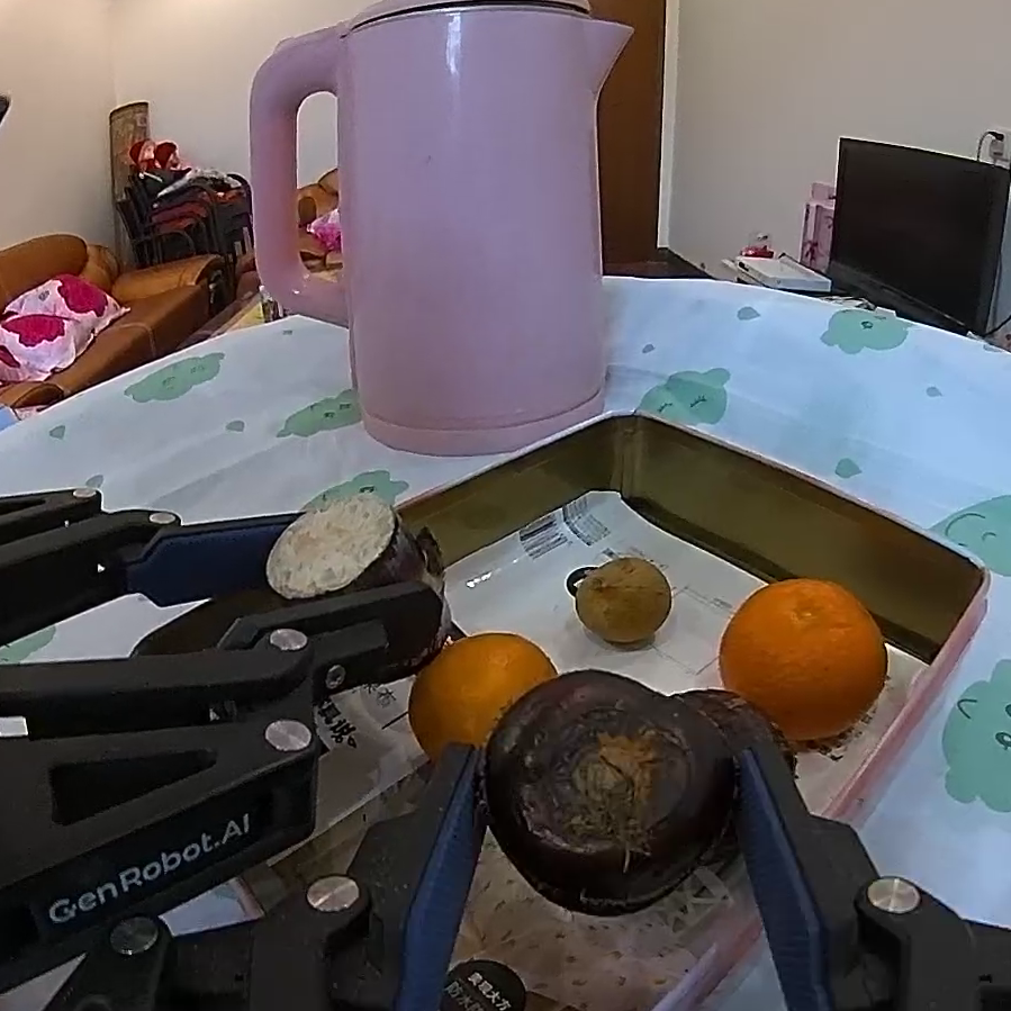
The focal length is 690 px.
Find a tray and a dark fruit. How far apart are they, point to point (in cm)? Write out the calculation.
Tray: at (920, 552), depth ≈ 19.8 cm
Dark fruit: at (607, 805), depth ≈ 10.3 cm
Gap across the image ≈ 10.6 cm
Depth gap = 19.8 − 10.3 = 9.5 cm
Distance = √(gap across the image² + depth gap²) = √(10.6² + 9.5²) = 14.2 cm
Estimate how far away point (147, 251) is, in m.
2.91
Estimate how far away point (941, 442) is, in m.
0.31
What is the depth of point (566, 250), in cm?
29.7
